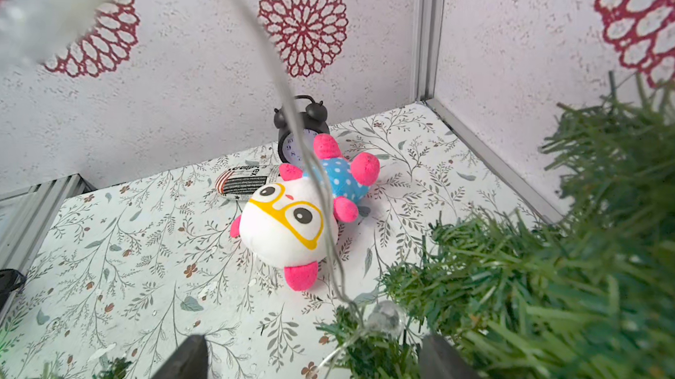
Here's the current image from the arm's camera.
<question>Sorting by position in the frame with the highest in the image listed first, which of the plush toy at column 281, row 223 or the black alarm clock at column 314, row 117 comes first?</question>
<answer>The black alarm clock</answer>
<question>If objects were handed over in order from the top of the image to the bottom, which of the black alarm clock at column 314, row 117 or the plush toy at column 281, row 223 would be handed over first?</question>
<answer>The black alarm clock</answer>
